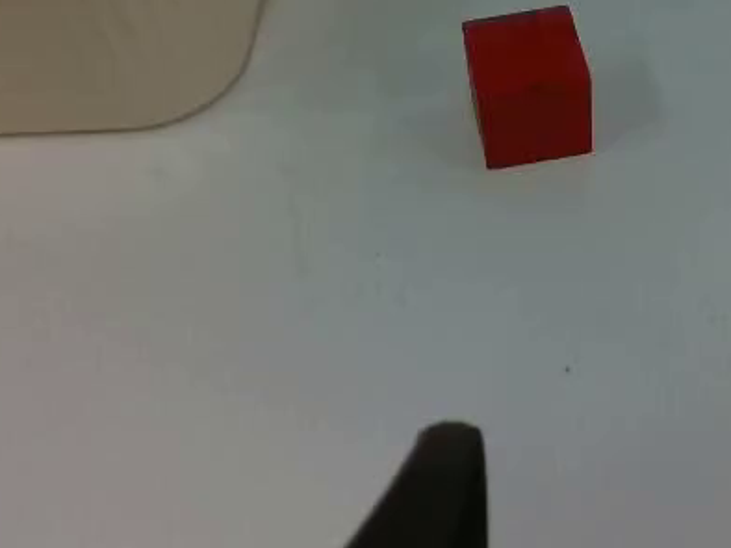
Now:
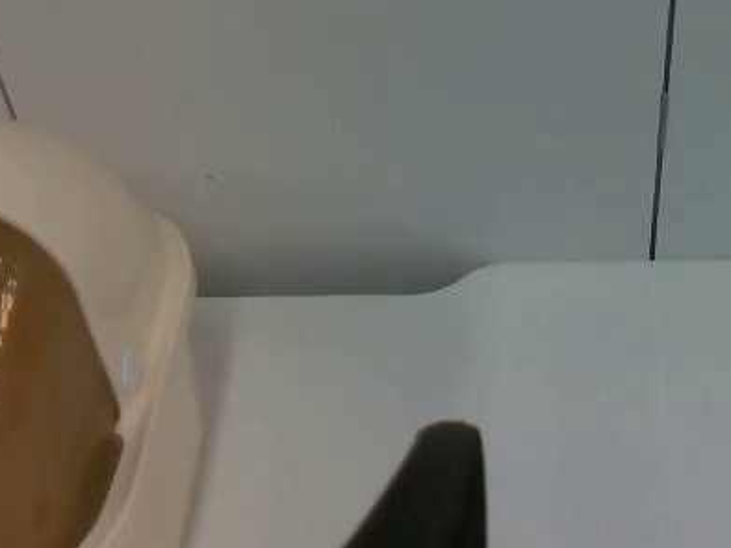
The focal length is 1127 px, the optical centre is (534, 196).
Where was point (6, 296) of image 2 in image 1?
out of view
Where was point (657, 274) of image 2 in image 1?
out of view
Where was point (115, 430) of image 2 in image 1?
out of view
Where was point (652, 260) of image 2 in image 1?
out of view
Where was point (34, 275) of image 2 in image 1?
out of view
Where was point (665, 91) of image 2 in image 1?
out of view
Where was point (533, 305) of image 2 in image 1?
out of view
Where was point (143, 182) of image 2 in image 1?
out of view
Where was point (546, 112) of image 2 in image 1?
out of view
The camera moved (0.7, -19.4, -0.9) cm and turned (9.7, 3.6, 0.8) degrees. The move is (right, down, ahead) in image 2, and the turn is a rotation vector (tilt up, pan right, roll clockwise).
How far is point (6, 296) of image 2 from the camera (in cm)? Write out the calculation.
Match in image 1: out of view, so can't triangulate
Depth ≈ 48.0 cm
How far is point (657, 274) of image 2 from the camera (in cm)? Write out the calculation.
Match in image 1: out of view, so can't triangulate
Depth ≈ 76.7 cm
